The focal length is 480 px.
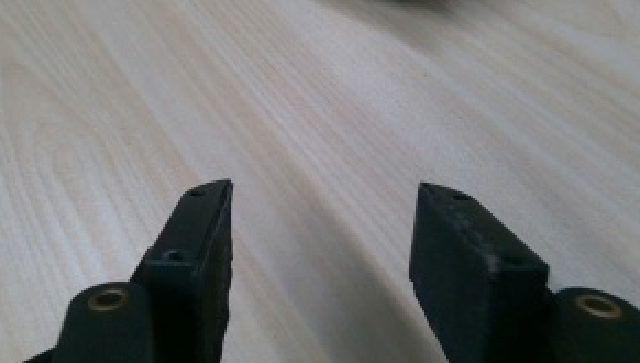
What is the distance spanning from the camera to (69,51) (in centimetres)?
18.2

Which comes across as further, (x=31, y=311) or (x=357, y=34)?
(x=357, y=34)

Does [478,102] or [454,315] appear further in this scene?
[478,102]

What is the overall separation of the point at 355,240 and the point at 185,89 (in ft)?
0.269

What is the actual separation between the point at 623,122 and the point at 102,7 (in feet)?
0.623

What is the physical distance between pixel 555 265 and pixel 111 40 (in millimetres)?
171

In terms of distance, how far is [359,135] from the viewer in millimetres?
153

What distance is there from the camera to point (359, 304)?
13.4 centimetres

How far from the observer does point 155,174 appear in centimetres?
15.7

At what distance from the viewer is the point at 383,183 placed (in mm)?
147

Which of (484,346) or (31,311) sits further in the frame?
(31,311)

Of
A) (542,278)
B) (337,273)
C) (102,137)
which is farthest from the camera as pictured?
(102,137)

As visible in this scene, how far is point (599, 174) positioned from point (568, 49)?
43mm

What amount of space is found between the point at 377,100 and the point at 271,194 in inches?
1.82

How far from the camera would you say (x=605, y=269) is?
131 millimetres

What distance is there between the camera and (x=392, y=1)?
172 millimetres

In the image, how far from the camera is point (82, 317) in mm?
62

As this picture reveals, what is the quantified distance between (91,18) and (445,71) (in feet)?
0.460

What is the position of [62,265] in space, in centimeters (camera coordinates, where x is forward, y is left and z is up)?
(14.8, 8.4, -2.7)

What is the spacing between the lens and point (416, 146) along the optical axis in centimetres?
15.0

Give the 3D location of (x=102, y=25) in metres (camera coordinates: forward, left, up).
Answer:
(0.185, 0.088, 0.063)

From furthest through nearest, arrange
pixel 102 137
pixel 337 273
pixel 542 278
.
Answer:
pixel 102 137, pixel 337 273, pixel 542 278

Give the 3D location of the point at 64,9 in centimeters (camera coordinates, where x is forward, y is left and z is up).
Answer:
(19.1, 10.7, 7.2)
